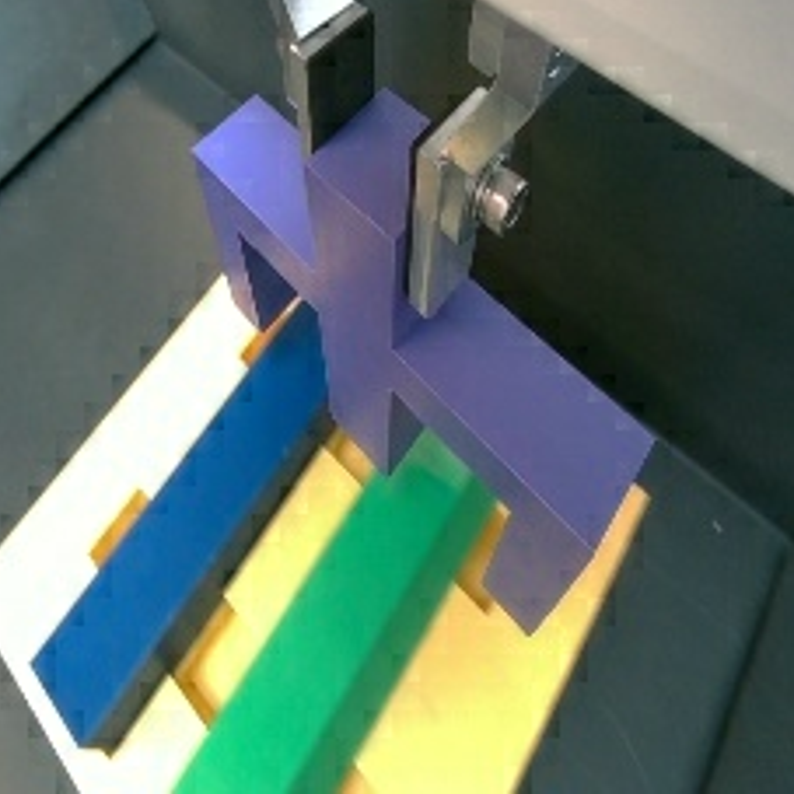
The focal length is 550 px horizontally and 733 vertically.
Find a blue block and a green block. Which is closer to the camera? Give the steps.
Blue block: pixel (155, 592), depth ≈ 22.5 cm
Green block: pixel (299, 718), depth ≈ 20.3 cm
Compare the depths: 20.3 < 22.5
Closer to the camera: green block
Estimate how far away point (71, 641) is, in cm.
22.0
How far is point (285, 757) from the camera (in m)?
0.199
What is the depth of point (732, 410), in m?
0.274
